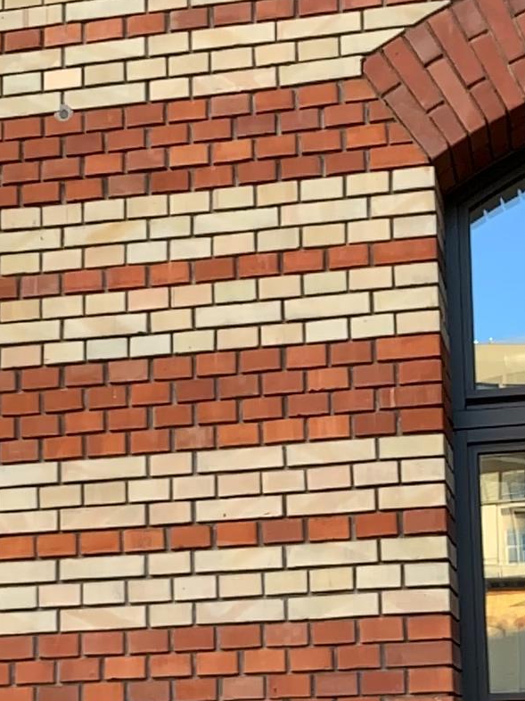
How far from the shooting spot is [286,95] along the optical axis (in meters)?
4.27

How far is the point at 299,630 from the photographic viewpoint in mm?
3785

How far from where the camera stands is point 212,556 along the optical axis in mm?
3902

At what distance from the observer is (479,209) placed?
4.26 m

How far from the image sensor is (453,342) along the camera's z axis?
4.07 meters

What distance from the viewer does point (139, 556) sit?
3.96m

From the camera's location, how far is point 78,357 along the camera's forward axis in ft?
13.7

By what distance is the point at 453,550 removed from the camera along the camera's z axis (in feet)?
12.4

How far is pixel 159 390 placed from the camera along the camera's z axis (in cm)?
408

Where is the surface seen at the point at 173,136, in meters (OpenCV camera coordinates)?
(-0.26, -0.63, 4.32)
